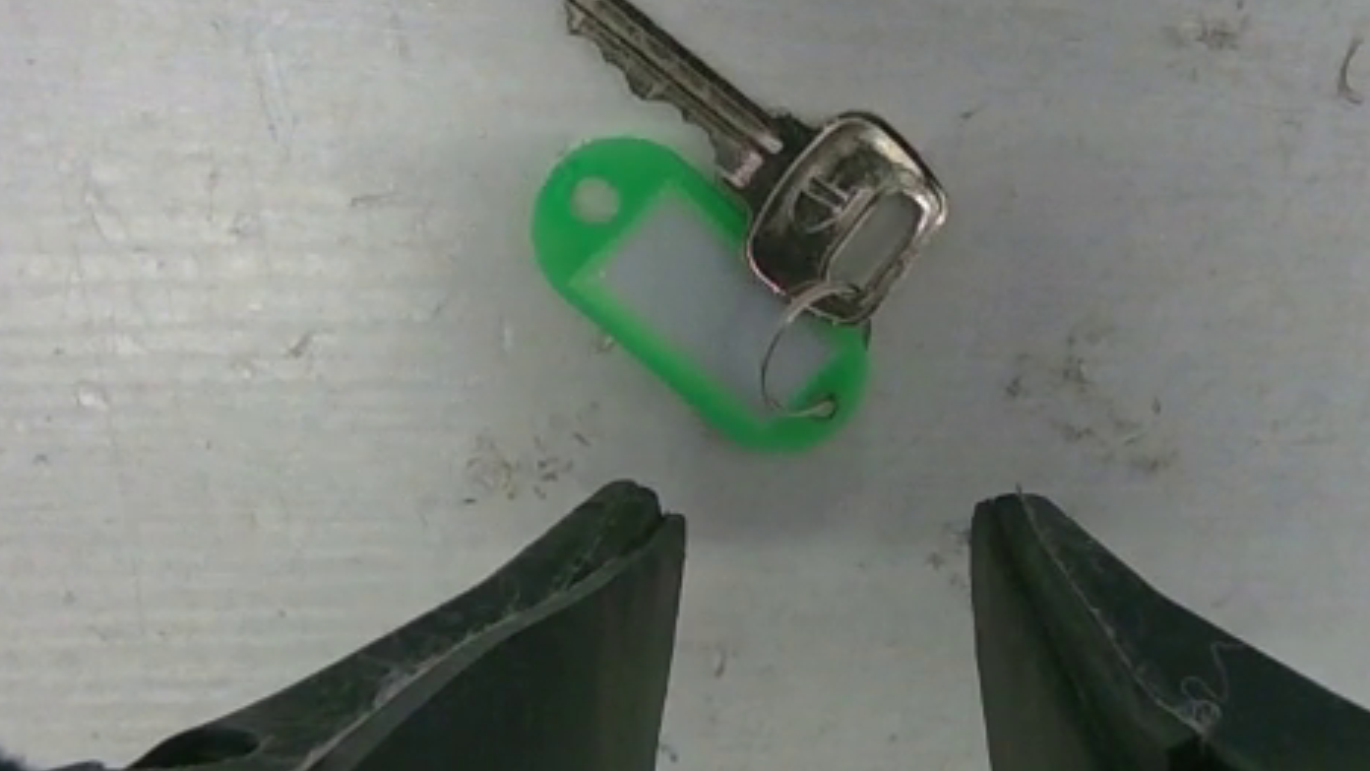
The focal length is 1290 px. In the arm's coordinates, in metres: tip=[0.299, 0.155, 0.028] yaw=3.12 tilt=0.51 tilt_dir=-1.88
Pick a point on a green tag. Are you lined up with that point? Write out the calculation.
Green tag: at (639, 225)
Spot straight below the gripper: (792, 421)
Error right in the picture: about -0.019 m
Error up in the picture: about 0.028 m
Picture right, in the arm's axes = (cos(yaw), sin(yaw)) = (cos(3.12), sin(3.12)) = (-1.000, 0.022)
Picture up, in the arm's axes = (-sin(yaw), cos(yaw)) = (-0.022, -1.000)
Move = error right * picture right + error up * picture up = -0.019 * (-1.000, 0.022) + 0.028 * (-0.022, -1.000) = (0.018, -0.028) m
Target = tip + move = (0.299, 0.155) + (0.018, -0.028) = (0.317, 0.127) m
Distance to move = sqrt(0.018^2 + (-0.028)^2) = 0.033 m
Lined up (within 0.02 m)? 0.033 >= 0.02, so no
